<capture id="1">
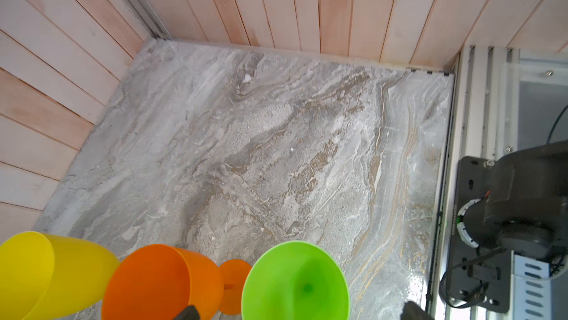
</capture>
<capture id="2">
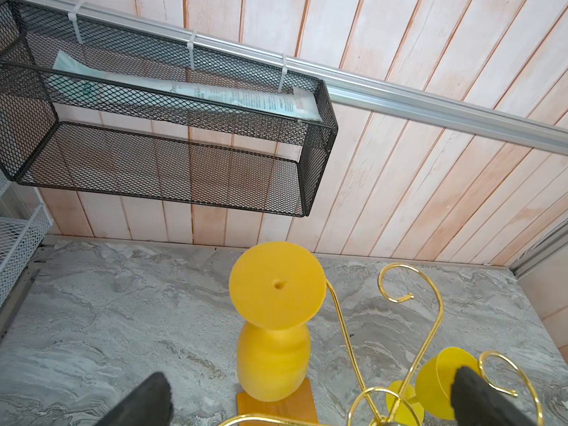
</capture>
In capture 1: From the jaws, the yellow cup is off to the left as seen in the photo.
